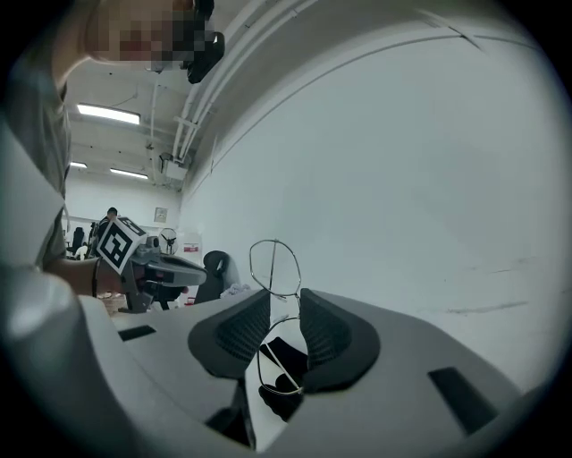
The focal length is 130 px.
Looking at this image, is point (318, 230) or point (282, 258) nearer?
point (318, 230)

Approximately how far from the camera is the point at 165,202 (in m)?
3.86

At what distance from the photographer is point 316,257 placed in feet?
1.51

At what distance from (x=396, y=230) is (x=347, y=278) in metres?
0.20

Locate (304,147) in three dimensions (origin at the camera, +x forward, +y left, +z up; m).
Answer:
(0.549, -0.076, 0.354)

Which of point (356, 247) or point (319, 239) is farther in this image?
point (319, 239)

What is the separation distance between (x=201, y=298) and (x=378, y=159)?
128.1 cm

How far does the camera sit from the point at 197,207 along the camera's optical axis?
6.166 feet

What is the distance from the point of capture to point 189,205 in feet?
8.25

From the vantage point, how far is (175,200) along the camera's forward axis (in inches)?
162.53

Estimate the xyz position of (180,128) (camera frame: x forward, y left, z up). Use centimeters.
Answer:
(131.4, 144.8, 134.2)

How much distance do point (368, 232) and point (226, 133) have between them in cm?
179.7

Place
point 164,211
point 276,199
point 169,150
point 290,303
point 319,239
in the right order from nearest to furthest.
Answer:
point 319,239 < point 290,303 < point 276,199 < point 169,150 < point 164,211

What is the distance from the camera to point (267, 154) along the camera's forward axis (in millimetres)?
725

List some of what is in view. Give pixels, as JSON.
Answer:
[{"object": "glasses", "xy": [274, 266]}]

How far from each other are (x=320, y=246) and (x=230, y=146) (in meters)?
1.32

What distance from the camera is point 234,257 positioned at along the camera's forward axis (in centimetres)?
86.3

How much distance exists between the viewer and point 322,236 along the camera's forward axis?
0.46 meters
